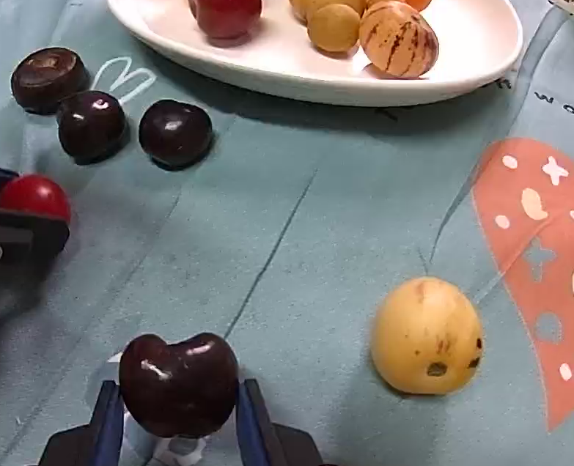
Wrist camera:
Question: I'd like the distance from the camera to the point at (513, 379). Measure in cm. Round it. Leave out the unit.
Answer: 15

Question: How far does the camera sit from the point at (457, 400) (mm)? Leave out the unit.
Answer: 146

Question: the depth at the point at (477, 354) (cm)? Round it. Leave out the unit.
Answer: 13

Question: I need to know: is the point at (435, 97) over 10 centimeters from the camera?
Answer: Yes.

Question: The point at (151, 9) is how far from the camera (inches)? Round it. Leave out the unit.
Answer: 10

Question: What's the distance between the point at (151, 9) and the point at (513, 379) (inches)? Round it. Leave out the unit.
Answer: 11

